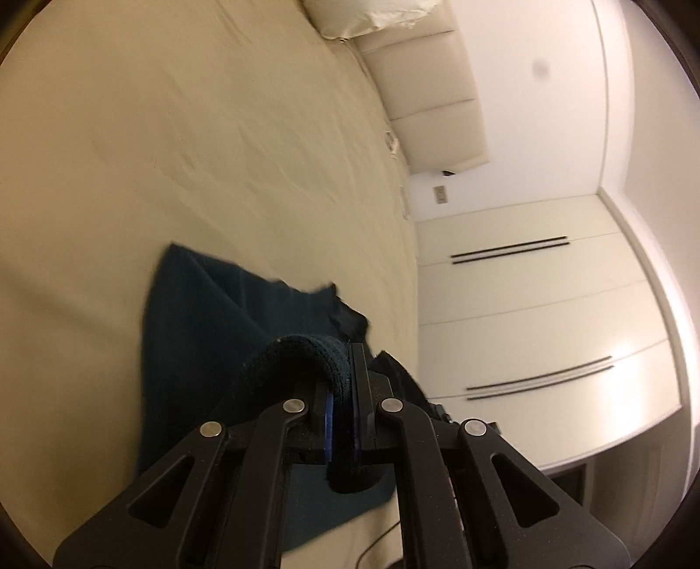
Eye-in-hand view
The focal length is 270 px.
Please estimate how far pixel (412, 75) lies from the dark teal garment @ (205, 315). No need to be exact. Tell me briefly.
I get 1.53 m.
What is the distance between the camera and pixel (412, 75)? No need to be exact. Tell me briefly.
1.10 m or so.
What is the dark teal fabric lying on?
A beige bed
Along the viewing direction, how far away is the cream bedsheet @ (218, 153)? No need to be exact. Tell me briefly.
0.21 m or so.
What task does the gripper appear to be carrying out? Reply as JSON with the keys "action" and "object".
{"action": "handling or folding", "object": "dark cloth"}
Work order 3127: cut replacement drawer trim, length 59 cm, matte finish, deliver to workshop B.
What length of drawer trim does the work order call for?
The work order calls for a length of 59 cm.
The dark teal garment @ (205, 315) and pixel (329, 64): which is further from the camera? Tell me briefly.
Pixel (329, 64) is the more distant one.
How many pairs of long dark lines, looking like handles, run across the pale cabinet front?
There are two pairs of long dark lines on the cabinet front.
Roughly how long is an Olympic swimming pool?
50 metres
